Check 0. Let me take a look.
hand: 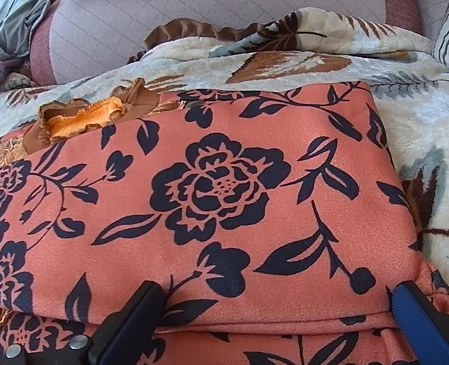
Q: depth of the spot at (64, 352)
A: 6.0 cm.
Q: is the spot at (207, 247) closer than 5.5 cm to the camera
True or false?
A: False.
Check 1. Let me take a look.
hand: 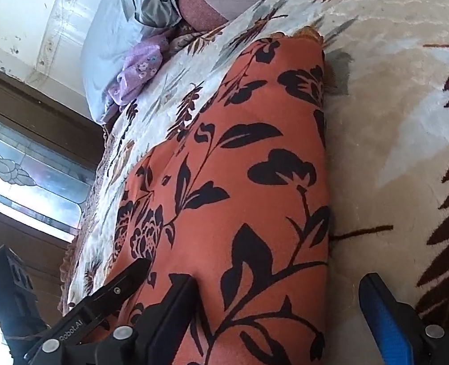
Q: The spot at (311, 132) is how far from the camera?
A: 13.4 cm.
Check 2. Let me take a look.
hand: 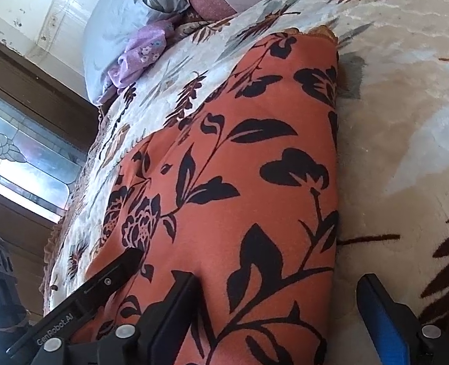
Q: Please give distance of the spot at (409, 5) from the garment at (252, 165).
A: 23.3 cm.
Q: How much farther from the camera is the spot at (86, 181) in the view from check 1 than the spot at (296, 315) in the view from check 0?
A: 109.7 cm.
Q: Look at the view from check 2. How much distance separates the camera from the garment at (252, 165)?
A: 12.0 cm.
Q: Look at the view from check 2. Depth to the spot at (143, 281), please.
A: 14.7 cm.
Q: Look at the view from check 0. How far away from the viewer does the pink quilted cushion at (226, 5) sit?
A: 37.2 cm.
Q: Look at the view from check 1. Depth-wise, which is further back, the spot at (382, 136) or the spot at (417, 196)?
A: The spot at (382, 136).
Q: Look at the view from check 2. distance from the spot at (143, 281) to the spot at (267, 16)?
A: 41.5 cm.
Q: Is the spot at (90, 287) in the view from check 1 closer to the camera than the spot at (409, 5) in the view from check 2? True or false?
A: False.
